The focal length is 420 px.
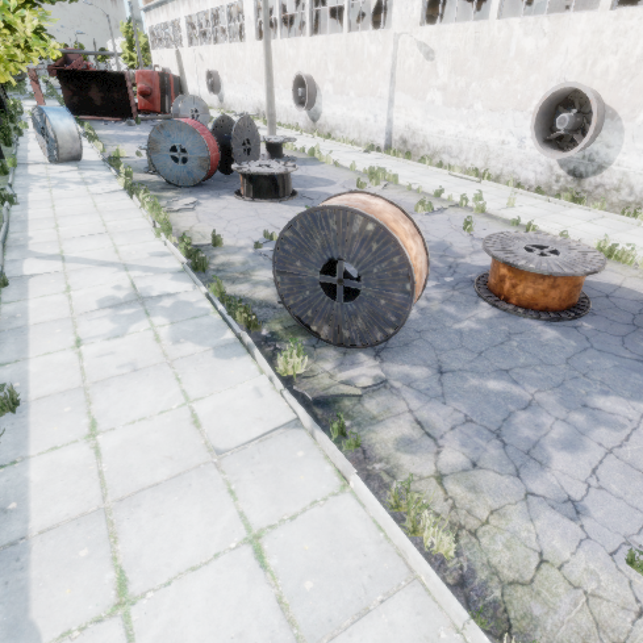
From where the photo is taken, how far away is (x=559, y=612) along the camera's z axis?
3.12 meters

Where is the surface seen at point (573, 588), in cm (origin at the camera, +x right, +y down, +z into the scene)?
(203, 214, 326)

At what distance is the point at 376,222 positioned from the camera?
16.6 ft

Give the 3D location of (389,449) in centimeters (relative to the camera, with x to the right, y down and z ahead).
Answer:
(75, 138, 454)

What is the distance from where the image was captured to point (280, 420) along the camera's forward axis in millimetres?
4843

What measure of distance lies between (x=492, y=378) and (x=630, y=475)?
6.08 feet

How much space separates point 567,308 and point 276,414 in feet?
17.8

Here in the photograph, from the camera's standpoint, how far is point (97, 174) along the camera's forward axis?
16.0 meters

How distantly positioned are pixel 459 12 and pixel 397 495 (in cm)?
4442

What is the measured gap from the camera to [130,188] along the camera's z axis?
42.5ft

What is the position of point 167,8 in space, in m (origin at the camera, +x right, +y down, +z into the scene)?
(-16.79, -34.53, 47.28)

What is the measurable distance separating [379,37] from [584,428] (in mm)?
21123

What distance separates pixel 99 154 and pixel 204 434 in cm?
1823

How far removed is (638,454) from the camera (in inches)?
173

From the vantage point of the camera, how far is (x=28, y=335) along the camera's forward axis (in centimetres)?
652

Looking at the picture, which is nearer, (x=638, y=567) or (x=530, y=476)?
(x=638, y=567)

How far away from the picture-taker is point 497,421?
16.0 ft

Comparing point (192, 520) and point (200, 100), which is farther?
point (200, 100)

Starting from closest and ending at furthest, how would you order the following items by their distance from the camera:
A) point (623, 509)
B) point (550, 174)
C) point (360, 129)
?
point (623, 509) → point (550, 174) → point (360, 129)

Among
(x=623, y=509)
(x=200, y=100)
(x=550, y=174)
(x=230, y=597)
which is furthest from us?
(x=200, y=100)

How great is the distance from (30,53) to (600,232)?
44.8 feet

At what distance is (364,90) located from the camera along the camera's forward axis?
71.1 ft

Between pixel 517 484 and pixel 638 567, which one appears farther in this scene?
pixel 517 484
